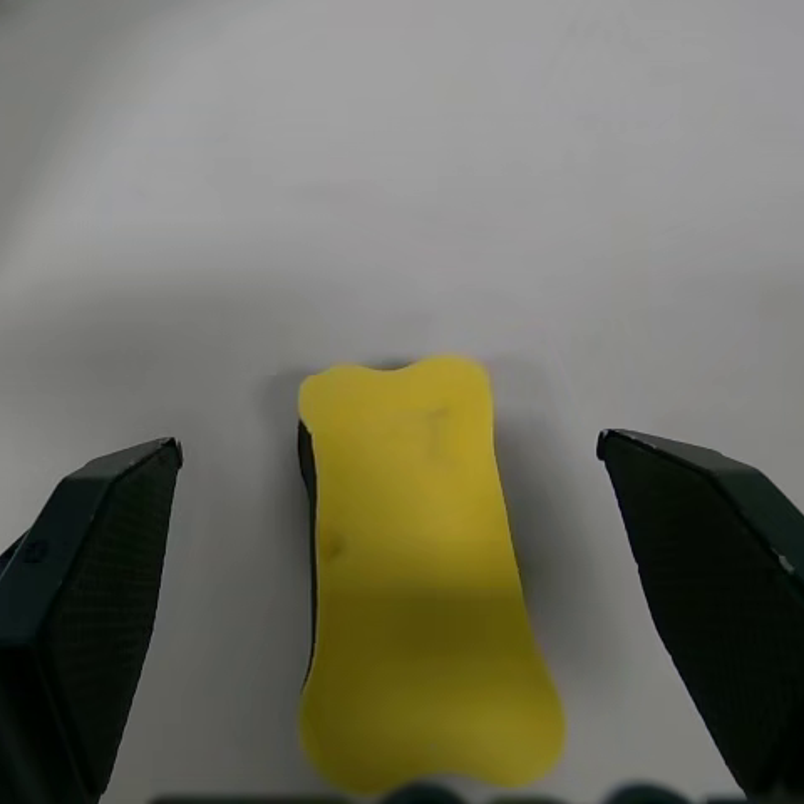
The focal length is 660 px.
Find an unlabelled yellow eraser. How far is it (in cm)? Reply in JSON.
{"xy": [422, 572], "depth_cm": 11.0}
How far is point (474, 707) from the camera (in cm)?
10.0
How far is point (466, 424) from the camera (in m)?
0.122
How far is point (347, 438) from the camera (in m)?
0.121
